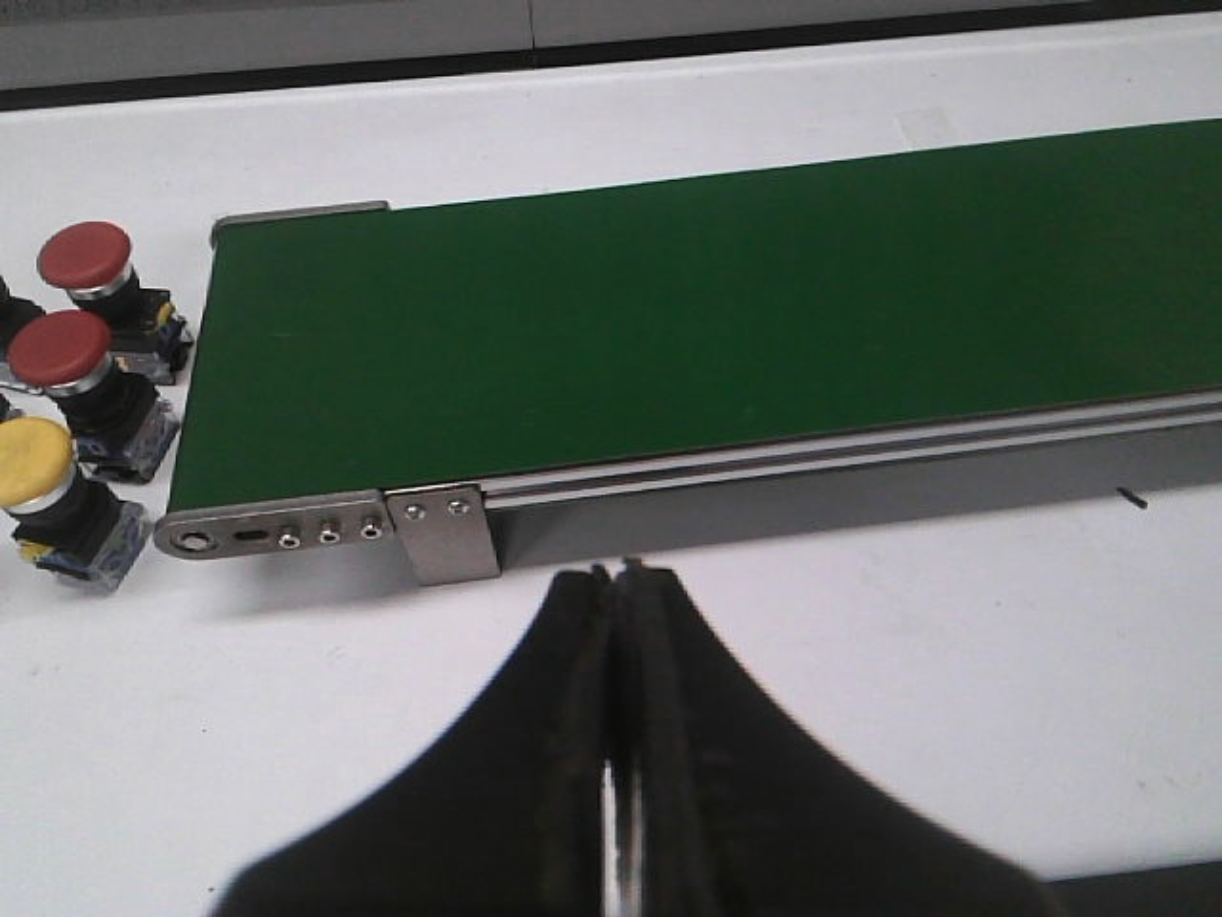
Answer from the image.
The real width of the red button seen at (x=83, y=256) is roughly 3.7 centimetres.
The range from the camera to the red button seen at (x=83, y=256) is 40.2 centimetres.
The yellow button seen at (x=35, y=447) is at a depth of 34.4 centimetres.
